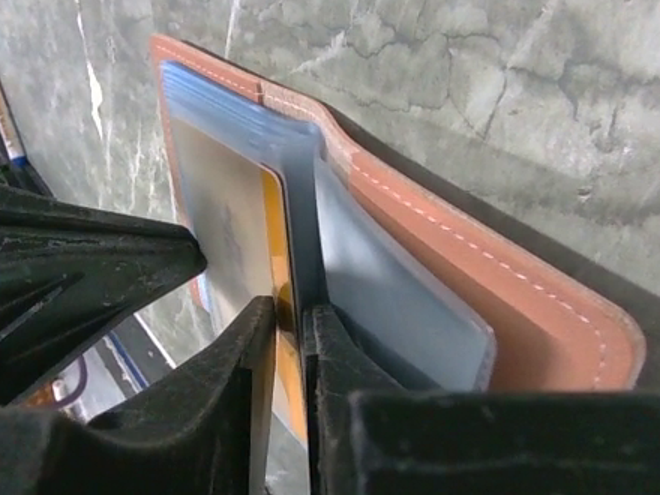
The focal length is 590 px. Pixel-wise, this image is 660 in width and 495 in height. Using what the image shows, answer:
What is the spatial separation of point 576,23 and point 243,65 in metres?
0.093

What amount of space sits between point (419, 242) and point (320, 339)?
0.086 ft

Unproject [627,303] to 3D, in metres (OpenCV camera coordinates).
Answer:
(0.044, 0.008, 0.087)

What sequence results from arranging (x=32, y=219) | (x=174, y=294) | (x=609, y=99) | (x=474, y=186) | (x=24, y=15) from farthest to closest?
1. (x=24, y=15)
2. (x=174, y=294)
3. (x=32, y=219)
4. (x=474, y=186)
5. (x=609, y=99)

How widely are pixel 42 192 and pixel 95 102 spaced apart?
207mm

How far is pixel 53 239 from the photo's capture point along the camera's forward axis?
0.158m

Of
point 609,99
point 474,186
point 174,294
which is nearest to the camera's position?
point 609,99

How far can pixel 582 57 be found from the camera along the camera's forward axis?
8.0cm

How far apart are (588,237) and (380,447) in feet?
0.223

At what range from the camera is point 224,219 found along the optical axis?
6.50 inches

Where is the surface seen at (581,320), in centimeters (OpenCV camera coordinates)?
(3.6, 1.1, 8.7)

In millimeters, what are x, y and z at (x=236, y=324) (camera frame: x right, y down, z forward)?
(-20, 16, 123)

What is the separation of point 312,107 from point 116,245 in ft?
0.244

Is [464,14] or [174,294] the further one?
[174,294]

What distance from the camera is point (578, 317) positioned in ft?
0.285

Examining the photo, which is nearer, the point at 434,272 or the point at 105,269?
the point at 434,272

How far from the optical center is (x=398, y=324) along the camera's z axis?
0.119m

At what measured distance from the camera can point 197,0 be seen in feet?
0.526

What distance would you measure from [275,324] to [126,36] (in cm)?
13.5

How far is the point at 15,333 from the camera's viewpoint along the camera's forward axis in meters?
0.168

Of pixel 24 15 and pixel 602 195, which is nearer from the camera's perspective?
pixel 602 195

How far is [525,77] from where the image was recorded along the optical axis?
0.088 m

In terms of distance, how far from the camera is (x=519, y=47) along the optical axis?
0.286 feet
